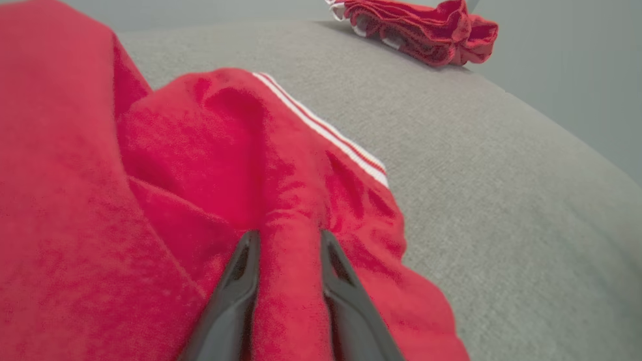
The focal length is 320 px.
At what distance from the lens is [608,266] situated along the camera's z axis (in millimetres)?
207

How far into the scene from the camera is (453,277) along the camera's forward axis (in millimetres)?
141

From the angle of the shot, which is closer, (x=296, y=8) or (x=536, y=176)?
(x=536, y=176)

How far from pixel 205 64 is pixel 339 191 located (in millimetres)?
156

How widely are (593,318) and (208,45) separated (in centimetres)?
29.6

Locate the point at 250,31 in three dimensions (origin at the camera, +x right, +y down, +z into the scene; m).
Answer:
(-0.064, -0.134, 0.300)

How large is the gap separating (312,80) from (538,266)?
185 millimetres

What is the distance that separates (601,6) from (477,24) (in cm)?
78.3

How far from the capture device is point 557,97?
38.45 inches

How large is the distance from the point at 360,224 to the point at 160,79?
150 mm

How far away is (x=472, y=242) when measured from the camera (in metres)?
0.16

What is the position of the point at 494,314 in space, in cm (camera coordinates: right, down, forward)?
(7.4, 5.7, 13.5)

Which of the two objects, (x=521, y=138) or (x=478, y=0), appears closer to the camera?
(x=521, y=138)

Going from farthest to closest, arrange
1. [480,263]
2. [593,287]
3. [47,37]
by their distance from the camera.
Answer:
1. [593,287]
2. [480,263]
3. [47,37]

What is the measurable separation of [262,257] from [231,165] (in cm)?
3.6

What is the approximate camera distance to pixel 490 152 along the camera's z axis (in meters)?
0.25

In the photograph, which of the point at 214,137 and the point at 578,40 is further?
the point at 578,40

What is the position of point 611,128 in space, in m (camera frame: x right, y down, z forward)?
(0.738, -0.133, 0.860)

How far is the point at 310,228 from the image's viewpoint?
9.0 cm

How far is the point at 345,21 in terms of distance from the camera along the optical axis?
1.373 ft

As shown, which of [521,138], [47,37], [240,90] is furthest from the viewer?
[521,138]

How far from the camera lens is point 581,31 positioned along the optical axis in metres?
0.91

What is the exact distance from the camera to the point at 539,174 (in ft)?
0.85
